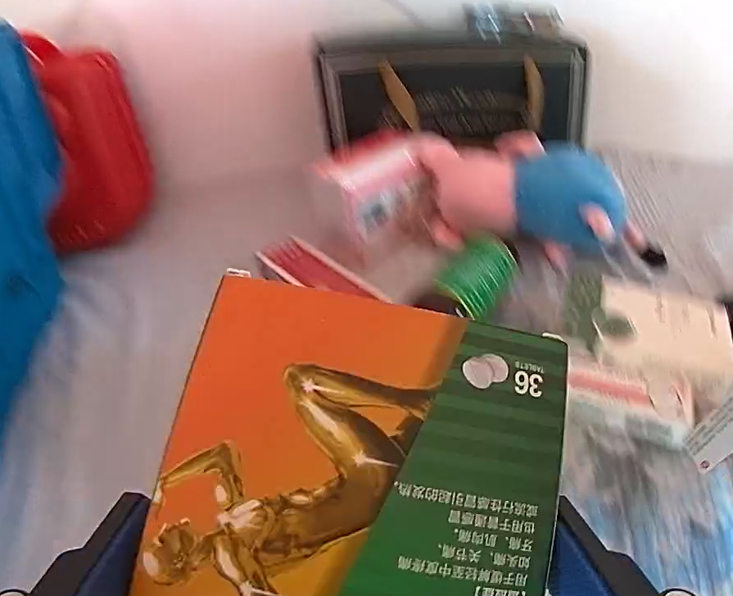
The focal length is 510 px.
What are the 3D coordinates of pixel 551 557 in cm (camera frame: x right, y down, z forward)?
(3.8, 5.0, 8.6)

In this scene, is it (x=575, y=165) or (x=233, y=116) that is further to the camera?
(x=233, y=116)

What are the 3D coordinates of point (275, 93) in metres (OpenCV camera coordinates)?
(-0.106, -0.250, 0.572)

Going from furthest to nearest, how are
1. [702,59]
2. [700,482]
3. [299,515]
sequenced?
[702,59] > [700,482] > [299,515]

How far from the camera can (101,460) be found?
315 mm

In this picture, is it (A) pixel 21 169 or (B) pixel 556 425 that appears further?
(A) pixel 21 169

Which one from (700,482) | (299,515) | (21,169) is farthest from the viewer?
(21,169)

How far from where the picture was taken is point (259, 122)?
0.594 m

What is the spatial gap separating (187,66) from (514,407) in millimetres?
585

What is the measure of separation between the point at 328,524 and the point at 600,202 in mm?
365

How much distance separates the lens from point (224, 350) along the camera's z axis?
107mm

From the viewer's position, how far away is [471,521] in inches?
3.52

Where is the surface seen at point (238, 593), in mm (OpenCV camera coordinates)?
(-23, 54, 79)

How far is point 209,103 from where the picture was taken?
1.878ft

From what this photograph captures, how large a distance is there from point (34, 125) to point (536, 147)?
0.471 meters

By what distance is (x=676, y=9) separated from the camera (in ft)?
1.549

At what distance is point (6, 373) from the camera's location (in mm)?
351

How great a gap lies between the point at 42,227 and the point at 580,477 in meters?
0.504

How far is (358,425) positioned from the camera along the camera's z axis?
0.099 meters

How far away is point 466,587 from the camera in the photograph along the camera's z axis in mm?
82

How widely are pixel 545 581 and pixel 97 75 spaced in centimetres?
58.3

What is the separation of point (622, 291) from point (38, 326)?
51.4cm

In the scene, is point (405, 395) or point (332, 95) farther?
point (332, 95)
